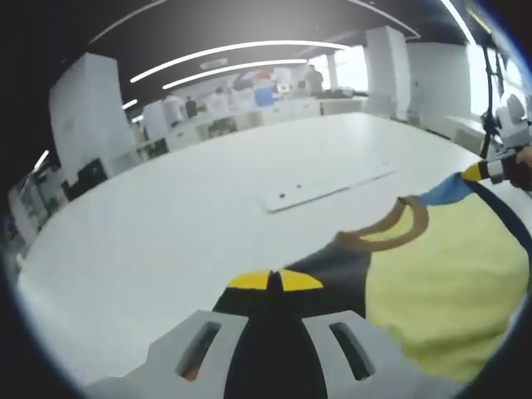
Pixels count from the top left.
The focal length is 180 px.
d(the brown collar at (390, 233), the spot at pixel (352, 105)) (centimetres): 281
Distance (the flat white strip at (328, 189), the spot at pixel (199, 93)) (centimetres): 621
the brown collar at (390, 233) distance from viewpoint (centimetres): 16
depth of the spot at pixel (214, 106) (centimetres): 178
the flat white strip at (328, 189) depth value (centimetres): 26
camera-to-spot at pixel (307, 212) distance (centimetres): 23
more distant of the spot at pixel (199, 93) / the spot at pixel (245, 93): spot at pixel (199, 93)
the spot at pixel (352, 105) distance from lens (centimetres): 230
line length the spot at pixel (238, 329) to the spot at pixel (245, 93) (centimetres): 228
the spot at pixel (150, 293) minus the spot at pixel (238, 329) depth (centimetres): 9
